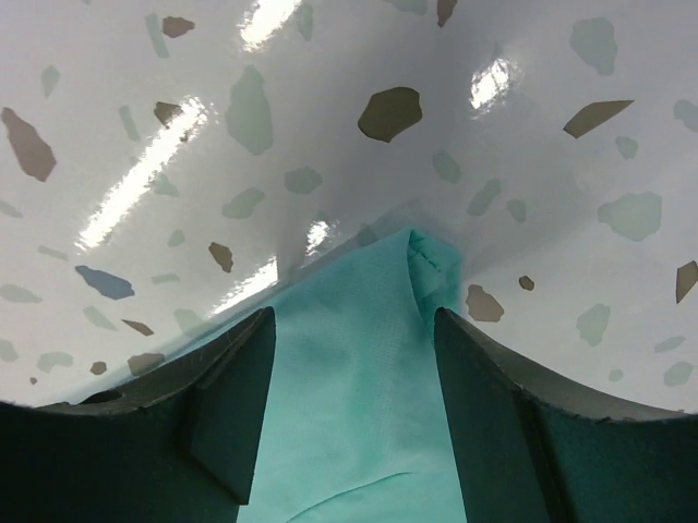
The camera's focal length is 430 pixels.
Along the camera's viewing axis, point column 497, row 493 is 8 centimeters out.
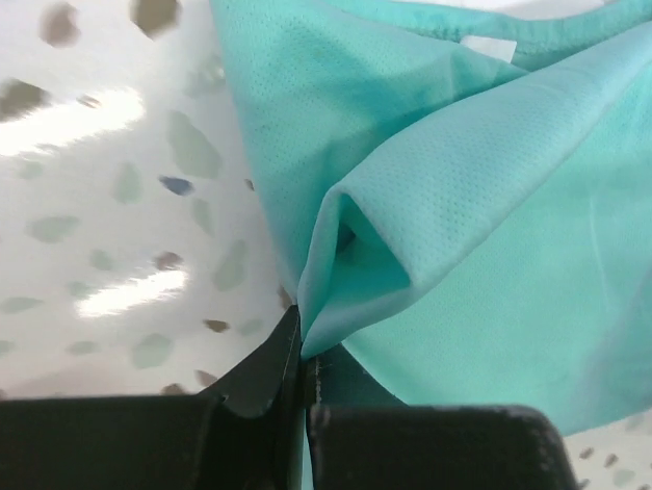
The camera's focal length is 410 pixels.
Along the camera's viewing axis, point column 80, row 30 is 14 centimeters out.
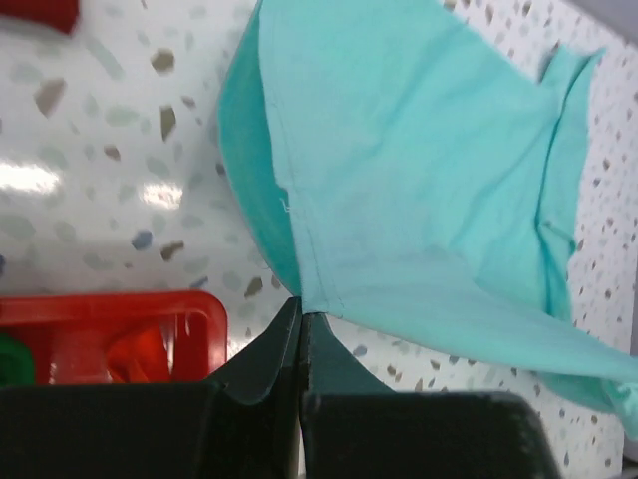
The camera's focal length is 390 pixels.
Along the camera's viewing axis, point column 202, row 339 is 24 centimeters out.
